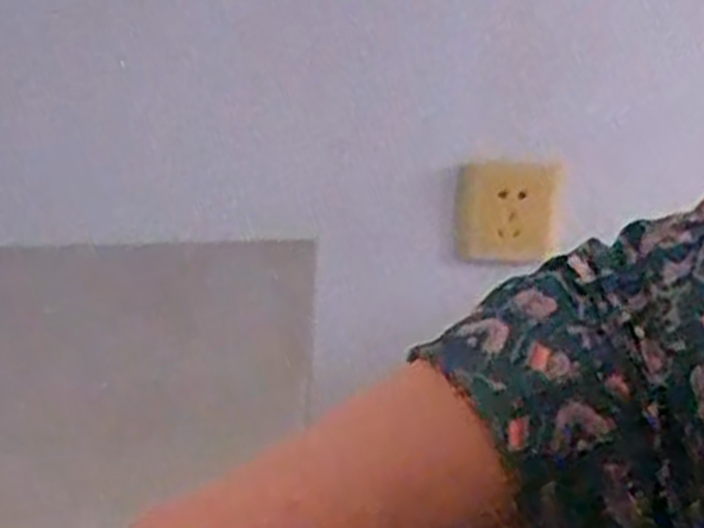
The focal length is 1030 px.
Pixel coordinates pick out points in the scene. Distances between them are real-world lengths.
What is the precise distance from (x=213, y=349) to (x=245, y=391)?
7.5 cm

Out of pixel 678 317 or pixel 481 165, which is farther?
pixel 481 165

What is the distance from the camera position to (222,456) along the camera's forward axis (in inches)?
34.53

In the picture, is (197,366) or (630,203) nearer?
(197,366)

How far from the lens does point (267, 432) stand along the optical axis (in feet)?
2.961

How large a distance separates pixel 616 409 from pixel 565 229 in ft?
1.884

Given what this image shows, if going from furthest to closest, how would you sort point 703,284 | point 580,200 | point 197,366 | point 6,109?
point 580,200 → point 197,366 → point 6,109 → point 703,284

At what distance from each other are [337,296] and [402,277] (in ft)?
0.235

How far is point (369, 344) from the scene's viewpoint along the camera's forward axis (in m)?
0.908

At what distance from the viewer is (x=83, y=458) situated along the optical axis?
0.780 metres

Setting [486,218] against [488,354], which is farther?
[486,218]

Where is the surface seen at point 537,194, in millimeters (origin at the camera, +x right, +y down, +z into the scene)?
(156, -58, 869)

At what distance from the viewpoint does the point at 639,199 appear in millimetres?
912

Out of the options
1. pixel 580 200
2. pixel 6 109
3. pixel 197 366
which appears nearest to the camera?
pixel 6 109

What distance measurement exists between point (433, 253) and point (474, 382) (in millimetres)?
538

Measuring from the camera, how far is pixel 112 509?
0.829 meters

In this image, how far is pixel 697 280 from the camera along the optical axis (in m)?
0.333

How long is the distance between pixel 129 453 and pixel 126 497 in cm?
5.1

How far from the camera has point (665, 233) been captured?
1.164 ft

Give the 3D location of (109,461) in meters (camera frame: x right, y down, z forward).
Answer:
(-0.188, 0.153, 0.797)

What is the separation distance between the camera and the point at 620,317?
0.347 metres

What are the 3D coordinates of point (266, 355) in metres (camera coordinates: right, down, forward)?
(-0.071, 0.075, 0.845)
